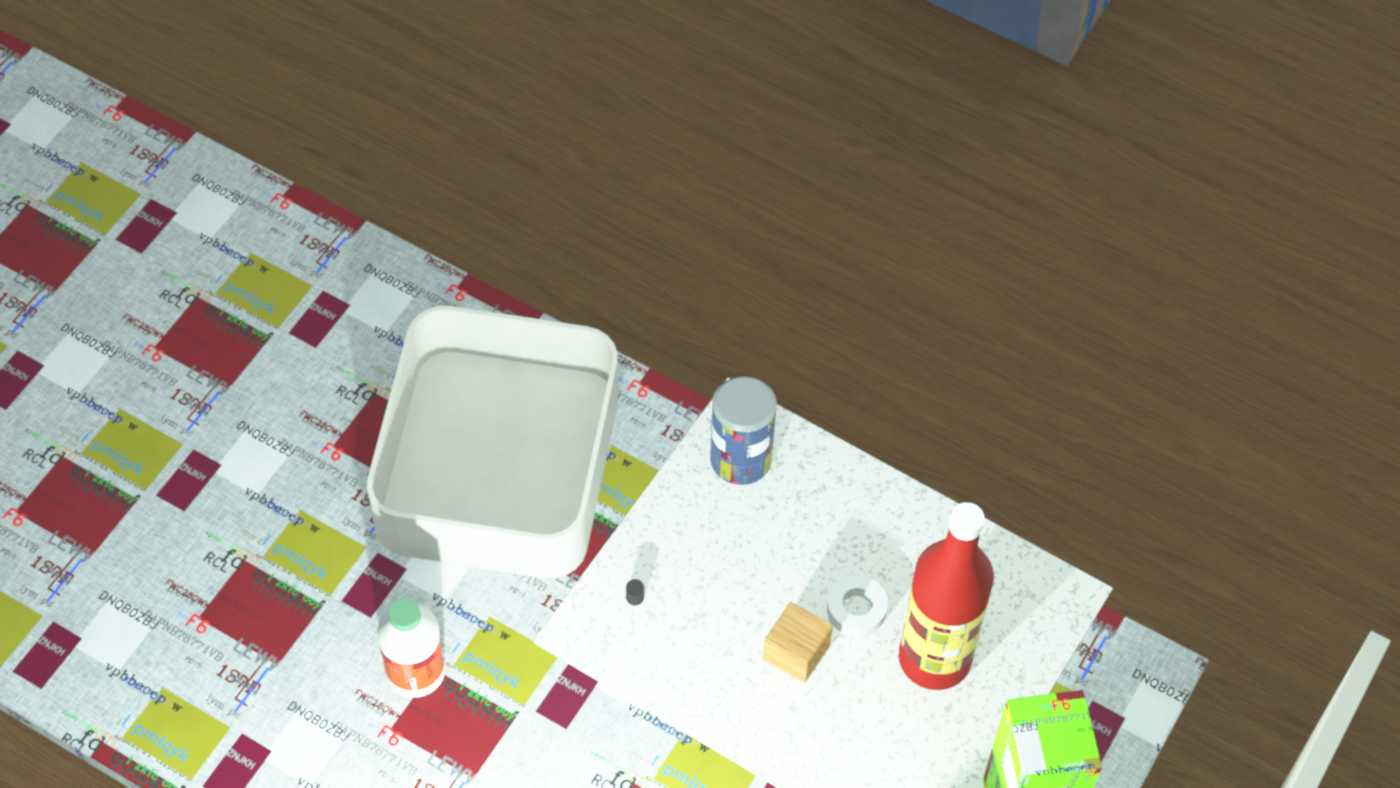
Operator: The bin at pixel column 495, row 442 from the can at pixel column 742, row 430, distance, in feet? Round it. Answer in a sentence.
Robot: Going straight from the bin at pixel column 495, row 442 to the can at pixel column 742, row 430 covers 1 ft.
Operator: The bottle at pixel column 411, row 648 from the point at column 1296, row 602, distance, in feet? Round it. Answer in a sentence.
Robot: Going straight from the bottle at pixel column 411, row 648 to the point at column 1296, row 602 covers 5 ft.
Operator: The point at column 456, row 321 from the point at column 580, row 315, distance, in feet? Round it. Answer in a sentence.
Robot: Going straight from the point at column 456, row 321 to the point at column 580, row 315 covers 4 ft.
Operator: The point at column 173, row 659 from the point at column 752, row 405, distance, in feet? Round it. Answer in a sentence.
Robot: Going straight from the point at column 173, row 659 to the point at column 752, row 405 covers 2 ft.
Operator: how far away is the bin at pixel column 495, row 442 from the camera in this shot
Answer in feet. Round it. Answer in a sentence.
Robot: The picture puts the bin at pixel column 495, row 442 at a depth of 9 ft.
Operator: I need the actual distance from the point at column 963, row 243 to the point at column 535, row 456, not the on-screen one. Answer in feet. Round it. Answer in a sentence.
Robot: Measured in 3D, the distance from the point at column 963, row 243 to the point at column 535, row 456 is 5 ft.
